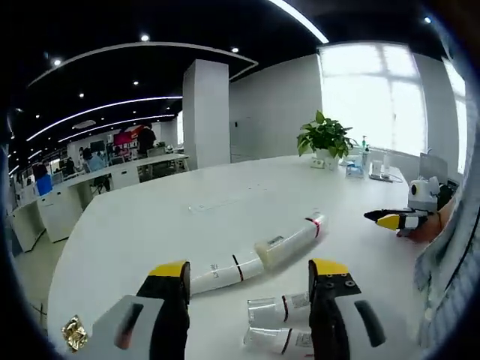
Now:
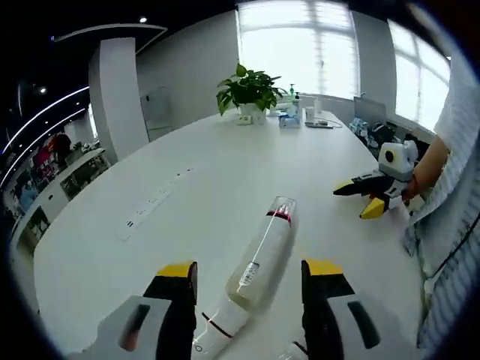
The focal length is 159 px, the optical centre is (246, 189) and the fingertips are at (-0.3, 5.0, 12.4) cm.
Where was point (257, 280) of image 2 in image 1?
[276, 254]
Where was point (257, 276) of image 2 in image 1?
[278, 249]
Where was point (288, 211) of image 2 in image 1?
[320, 221]
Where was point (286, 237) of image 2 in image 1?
[309, 239]
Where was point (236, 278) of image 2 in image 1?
[265, 240]
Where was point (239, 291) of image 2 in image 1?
[264, 247]
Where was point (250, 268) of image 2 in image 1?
[277, 238]
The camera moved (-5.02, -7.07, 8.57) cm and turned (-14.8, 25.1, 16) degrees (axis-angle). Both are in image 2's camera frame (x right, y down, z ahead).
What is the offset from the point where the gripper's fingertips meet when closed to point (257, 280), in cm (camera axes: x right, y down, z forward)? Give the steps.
Same point in image 1: (276, 254)
Lens distortion: too large to triangulate
Estimated depth: about 14.8 cm
Right of the camera: about 1.2 cm
Down from the camera: about 9.6 cm
From the fingertips = (right, down, depth) - fingertips = (1.2, 9.6, 14.8) - (-0.3, 5.0, 12.4) = (1.5, 4.6, 2.4) cm
If I closed now, would that point be between the fingertips? no
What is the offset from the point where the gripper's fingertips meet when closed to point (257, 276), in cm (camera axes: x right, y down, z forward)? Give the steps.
Same point in image 1: (278, 249)
Lens distortion: too large to triangulate
Estimated depth: about 15.0 cm
Right of the camera: about 1.2 cm
Down from the camera: about 9.2 cm
From the fingertips = (right, down, depth) - fingertips = (1.2, 9.2, 15.0) - (-0.3, 5.0, 12.4) = (1.5, 4.2, 2.6) cm
If I closed now, would that point be between the fingertips? no
